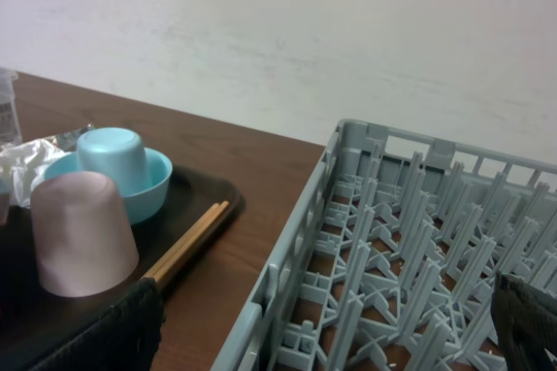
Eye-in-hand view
To line up with the gripper, the light blue bowl seen at <142, 202> must be moved to the right in this image.
Since the light blue bowl seen at <142, 202> won't move, the brown tray seen at <44, 315> must go to the right in the image to meet it.
For the brown tray seen at <44, 315> versus the light blue bowl seen at <142, 202> in the camera frame, the vertical direction is down.
